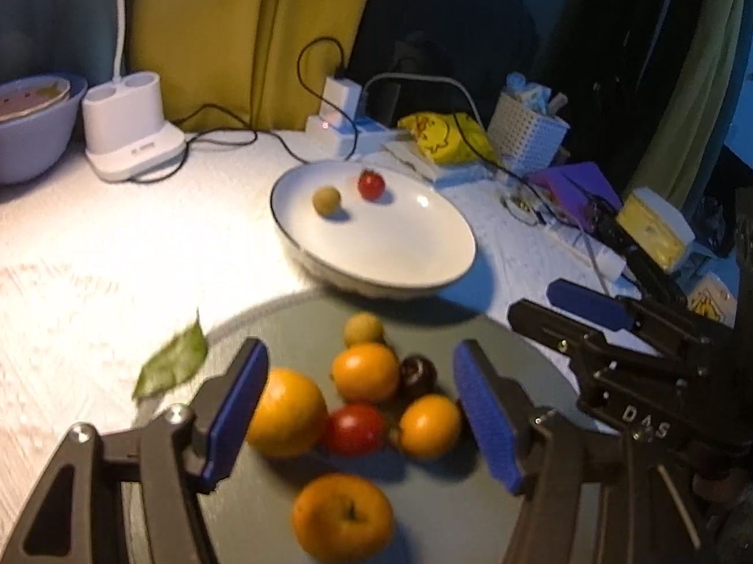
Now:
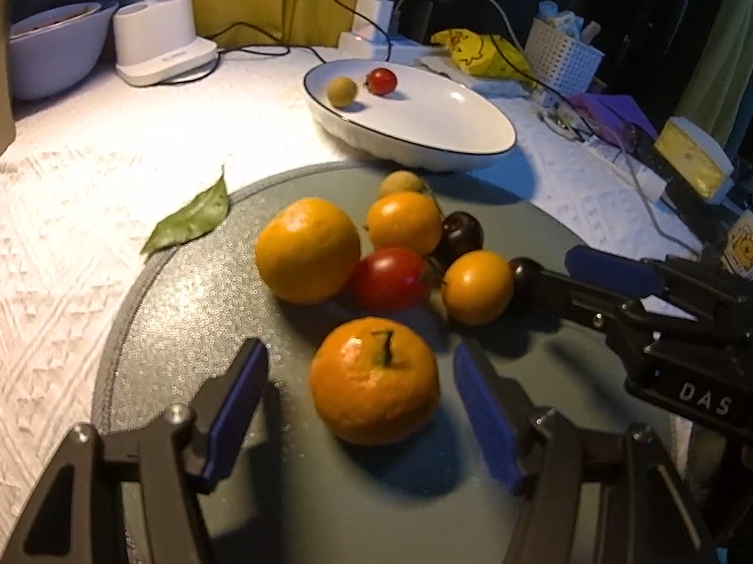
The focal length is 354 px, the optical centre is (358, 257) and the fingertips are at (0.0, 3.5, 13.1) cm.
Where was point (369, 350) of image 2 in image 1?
[336, 509]
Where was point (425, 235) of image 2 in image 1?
[383, 386]
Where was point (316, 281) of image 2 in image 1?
[293, 446]
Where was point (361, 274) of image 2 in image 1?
[329, 432]
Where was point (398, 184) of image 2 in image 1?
[360, 331]
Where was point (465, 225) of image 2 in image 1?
[420, 371]
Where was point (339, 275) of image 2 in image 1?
[311, 438]
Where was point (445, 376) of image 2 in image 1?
[402, 508]
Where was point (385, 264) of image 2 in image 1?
[349, 422]
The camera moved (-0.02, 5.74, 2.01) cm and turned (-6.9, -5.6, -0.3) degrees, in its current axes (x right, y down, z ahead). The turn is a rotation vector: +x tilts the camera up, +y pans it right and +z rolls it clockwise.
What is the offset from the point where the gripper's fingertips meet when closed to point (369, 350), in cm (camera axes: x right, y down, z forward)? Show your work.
Same point in image 1: (336, 509)
Lens distortion: too large to triangulate
Depth by eye ~ 10.6 cm
Right of the camera = (x - centre x) * depth / focal length = (369 - 358) * 10.6 / 354 = 0.3 cm
Down from the camera = (y - centre y) * depth / focal length = (350 - 257) * 10.6 / 354 = 2.8 cm
From the fingertips = (right, down, depth) - fingertips = (0.3, 2.8, 10.6) - (0.0, 3.5, 13.1) = (0.3, -0.7, -2.5) cm
Would the fingertips close on that exact spot? maybe
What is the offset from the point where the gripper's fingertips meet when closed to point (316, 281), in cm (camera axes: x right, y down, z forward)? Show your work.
Same point in image 1: (293, 446)
Lens distortion: too large to triangulate
Depth by eye ~ 12.9 cm
Right of the camera = (x - centre x) * depth / focal length = (316 - 358) * 12.9 / 354 = -1.5 cm
Down from the camera = (y - centre y) * depth / focal length = (281 - 257) * 12.9 / 354 = 0.9 cm
From the fingertips = (right, down, depth) - fingertips = (-1.5, 0.9, 12.9) - (0.0, 3.5, 13.1) = (-1.5, -2.6, -0.2) cm
Would the fingertips close on that exact spot? no
